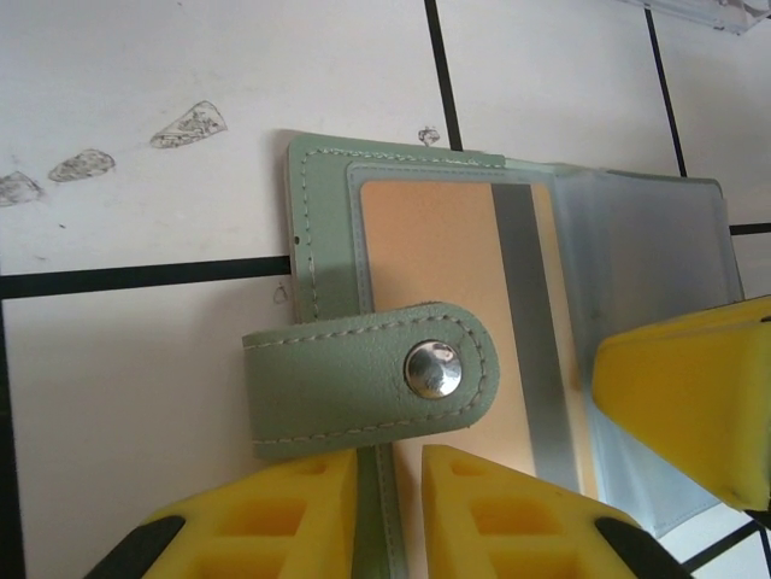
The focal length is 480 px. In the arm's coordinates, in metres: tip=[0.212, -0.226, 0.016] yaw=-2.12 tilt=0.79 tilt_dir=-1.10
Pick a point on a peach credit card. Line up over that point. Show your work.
Peach credit card: at (472, 246)
Spot straight below the gripper: (382, 463)
Error right in the image ≈ 0.023 m
Error up in the image ≈ 0.048 m
Image right, in the arm's axes = (cos(yaw), sin(yaw)) = (cos(-2.12), sin(-2.12)) = (-0.522, -0.853)
Image up, in the arm's axes = (-sin(yaw), cos(yaw)) = (0.853, -0.522)
Move = error right * image right + error up * image up = 0.023 * (-0.522, -0.853) + 0.048 * (0.853, -0.522) = (0.029, -0.045) m
Goal = tip + move = (0.212, -0.226) + (0.029, -0.045) = (0.241, -0.271) m
Length of the move = sqrt(0.029^2 + (-0.045)^2) = 0.054 m
Already lined up (within 0.02 m)? 0.054 >= 0.02, so no
